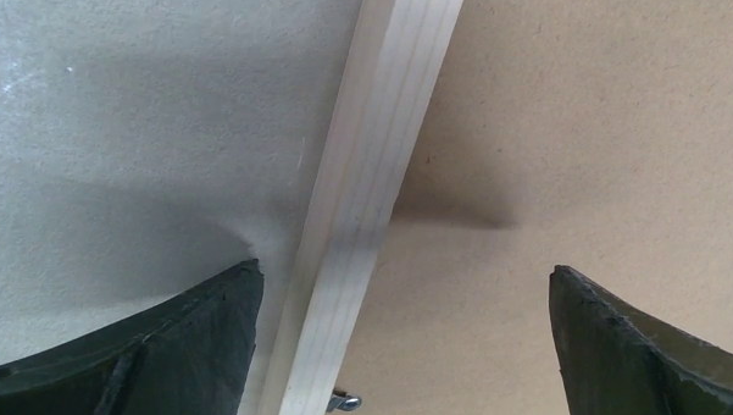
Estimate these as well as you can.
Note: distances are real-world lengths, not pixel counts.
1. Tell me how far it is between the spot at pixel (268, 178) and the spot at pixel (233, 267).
Best guess: 2.5 cm.
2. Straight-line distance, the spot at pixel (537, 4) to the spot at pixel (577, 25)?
About 1.5 cm, straight-line.
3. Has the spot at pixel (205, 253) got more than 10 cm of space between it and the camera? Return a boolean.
True
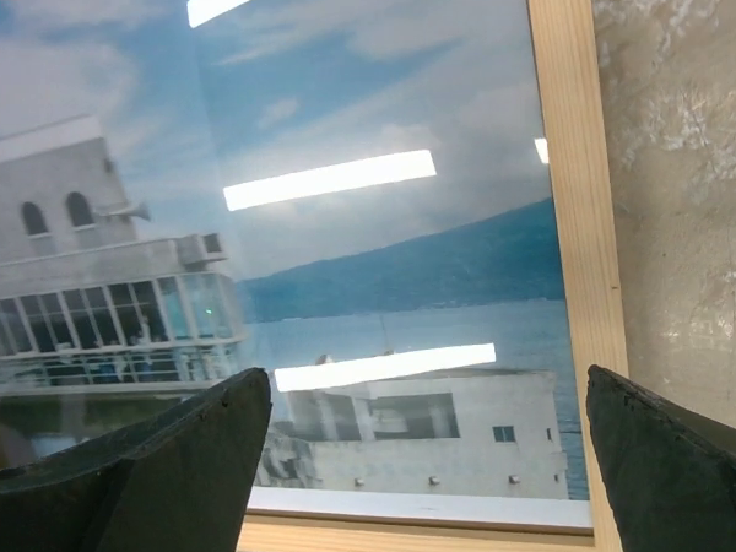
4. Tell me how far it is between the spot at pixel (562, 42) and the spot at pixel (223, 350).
Best guess: 22.1 cm.
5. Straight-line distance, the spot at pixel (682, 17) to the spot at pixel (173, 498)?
About 20.6 cm, straight-line.
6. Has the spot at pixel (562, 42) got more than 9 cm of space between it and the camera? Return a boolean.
True
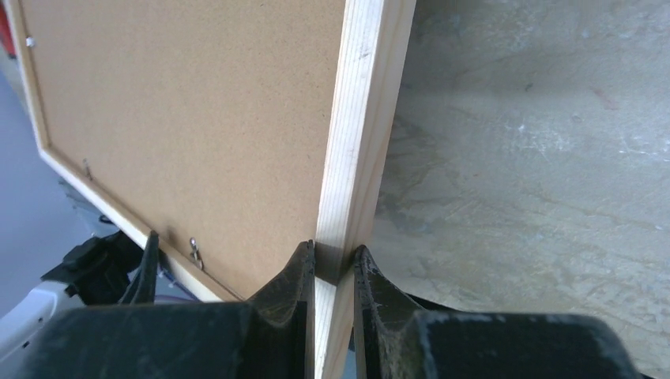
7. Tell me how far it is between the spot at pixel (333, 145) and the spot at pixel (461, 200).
Best guess: 15.6 cm.
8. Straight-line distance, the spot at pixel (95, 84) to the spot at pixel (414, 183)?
About 25.7 cm, straight-line.
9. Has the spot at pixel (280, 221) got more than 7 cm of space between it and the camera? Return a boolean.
True
